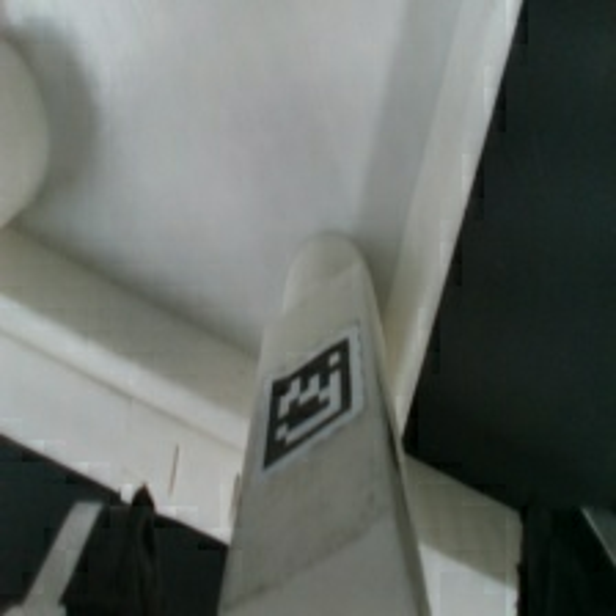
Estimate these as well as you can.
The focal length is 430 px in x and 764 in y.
3D dist the spot at x=433, y=452 to the spot at x=213, y=279: 9.3 cm.
point-to-point distance the spot at x=237, y=361–the spot at x=405, y=202: 6.7 cm.
camera range to the spot at x=213, y=279: 15.4 cm.
the spot at x=226, y=477 depth value: 14.0 cm.
camera-to-spot at x=237, y=361 distance: 15.6 cm.
farther target (the spot at x=180, y=468, the spot at x=433, y=452): The spot at x=433, y=452.
the spot at x=226, y=477 to the spot at x=210, y=70 dist: 7.3 cm.
